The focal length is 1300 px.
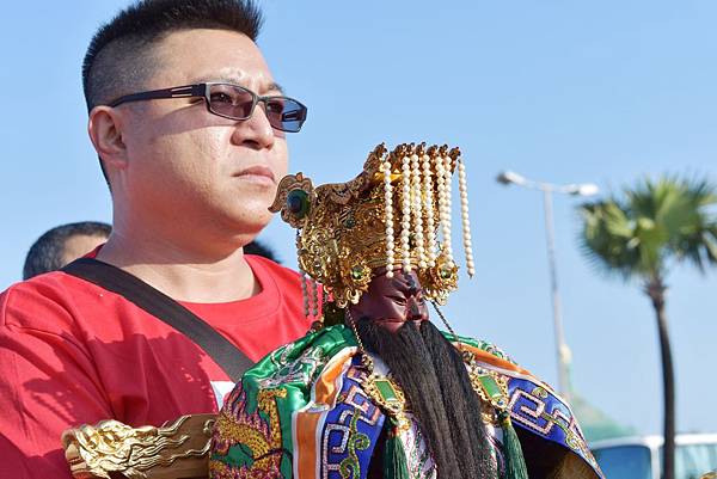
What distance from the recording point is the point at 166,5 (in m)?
4.05

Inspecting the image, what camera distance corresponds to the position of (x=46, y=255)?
5.81m

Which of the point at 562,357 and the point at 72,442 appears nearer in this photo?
the point at 72,442

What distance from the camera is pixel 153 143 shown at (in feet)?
12.5

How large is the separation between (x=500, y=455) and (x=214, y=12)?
1.89 m

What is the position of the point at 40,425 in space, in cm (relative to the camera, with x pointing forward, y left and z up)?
(330, 81, -47)

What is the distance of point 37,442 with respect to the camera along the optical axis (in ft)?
10.8

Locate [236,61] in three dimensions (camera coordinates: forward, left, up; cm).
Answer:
(391, 37, 54)

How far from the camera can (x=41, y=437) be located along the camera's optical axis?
10.8 feet

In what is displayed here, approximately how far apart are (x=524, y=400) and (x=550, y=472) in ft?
0.62

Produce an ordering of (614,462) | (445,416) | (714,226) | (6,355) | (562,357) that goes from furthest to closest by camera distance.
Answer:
(562,357) → (714,226) → (614,462) → (6,355) → (445,416)

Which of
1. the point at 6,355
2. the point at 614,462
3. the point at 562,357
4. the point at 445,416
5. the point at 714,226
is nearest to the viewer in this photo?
the point at 445,416

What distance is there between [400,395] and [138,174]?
1.40 m

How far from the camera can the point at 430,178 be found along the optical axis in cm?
293

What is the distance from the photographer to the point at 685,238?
676 inches

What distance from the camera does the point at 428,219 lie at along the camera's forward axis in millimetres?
2924

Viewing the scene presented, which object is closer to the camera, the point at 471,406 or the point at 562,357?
the point at 471,406

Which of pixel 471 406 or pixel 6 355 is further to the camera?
pixel 6 355

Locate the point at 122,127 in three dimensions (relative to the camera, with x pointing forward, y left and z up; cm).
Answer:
(395, 72, 34)

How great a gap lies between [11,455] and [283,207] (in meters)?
0.95

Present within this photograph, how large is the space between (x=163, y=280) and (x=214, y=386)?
1.62 ft

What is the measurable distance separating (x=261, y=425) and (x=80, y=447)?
0.48 meters

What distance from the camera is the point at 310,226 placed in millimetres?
3051
